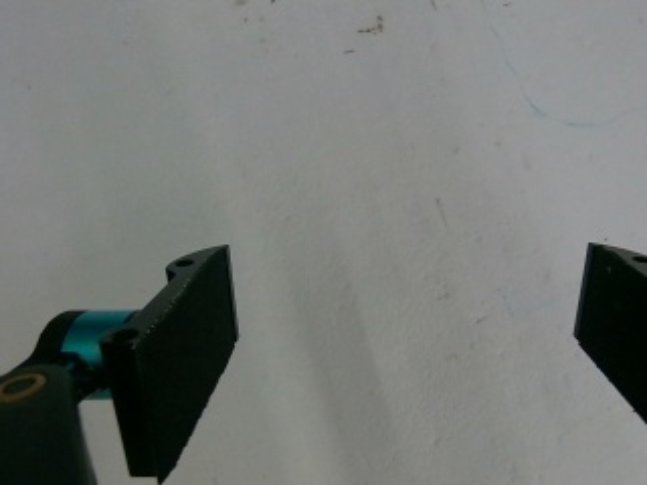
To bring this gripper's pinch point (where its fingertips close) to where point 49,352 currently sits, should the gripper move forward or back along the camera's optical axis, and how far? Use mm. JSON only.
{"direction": "back", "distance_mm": 40}

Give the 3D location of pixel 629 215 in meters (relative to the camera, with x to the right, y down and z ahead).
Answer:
(0.154, -0.014, 0.208)

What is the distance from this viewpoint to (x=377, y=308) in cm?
19.7

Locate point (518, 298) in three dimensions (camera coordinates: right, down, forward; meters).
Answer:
(0.092, 0.026, 0.200)

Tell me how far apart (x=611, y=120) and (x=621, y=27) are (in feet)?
0.175

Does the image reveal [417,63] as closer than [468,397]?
No

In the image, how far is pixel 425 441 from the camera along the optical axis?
19.0 cm

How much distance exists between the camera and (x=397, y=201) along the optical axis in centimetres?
20.4

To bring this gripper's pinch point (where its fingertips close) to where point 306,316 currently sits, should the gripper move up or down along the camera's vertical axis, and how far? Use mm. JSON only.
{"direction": "down", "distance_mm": 26}

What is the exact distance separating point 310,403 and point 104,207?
0.124 meters

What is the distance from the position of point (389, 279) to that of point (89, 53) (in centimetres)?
17.2

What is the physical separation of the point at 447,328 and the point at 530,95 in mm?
124

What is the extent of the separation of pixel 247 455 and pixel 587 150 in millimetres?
215

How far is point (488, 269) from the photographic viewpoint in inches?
7.92

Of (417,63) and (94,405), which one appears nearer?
(94,405)

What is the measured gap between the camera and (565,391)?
19.5 cm

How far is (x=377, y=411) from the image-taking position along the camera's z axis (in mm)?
191

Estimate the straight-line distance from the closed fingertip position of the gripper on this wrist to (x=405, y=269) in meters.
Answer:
0.091

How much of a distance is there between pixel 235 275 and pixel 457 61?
150 mm

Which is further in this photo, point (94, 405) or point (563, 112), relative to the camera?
point (563, 112)

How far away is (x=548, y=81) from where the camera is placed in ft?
0.705

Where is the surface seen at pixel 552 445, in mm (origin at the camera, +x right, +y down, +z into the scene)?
(105, 93, 192)

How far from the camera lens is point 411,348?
0.195m

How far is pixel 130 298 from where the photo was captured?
19.5 cm

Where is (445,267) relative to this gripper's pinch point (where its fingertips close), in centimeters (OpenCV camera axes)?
(3.9, 0.5, 9.0)
